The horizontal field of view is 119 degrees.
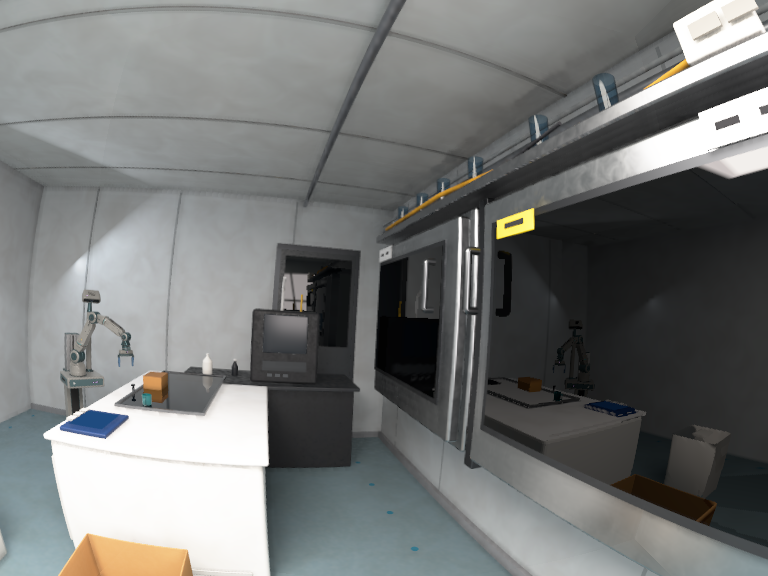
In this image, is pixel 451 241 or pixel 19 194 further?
pixel 19 194

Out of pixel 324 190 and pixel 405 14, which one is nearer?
pixel 405 14

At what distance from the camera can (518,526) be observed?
1.91 meters

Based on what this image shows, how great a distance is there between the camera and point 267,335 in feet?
11.43

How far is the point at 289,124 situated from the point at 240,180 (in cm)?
152.5

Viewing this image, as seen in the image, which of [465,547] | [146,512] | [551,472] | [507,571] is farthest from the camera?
[465,547]

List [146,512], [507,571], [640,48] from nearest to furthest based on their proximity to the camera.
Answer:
[640,48]
[146,512]
[507,571]

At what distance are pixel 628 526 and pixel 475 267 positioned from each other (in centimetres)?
138.0

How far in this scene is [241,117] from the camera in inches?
92.57

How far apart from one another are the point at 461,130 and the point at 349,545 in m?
3.06

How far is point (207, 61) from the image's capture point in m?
1.65

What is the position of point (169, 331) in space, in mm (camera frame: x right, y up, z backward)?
(-2571, -521, -3920)

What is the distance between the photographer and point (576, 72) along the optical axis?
1579mm

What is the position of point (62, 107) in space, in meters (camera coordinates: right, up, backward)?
(-2.391, 1.343, -1.786)

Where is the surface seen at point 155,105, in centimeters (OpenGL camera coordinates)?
(-160.6, 128.2, -204.4)

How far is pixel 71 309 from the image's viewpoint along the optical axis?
3.50 metres

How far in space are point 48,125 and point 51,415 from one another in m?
3.57

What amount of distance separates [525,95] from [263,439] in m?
2.56

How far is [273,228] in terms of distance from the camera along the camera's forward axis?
14.307ft

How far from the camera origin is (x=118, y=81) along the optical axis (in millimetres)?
1671

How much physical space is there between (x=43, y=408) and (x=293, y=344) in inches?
148.38

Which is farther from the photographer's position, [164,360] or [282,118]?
[164,360]

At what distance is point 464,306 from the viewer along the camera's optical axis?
147.5 cm
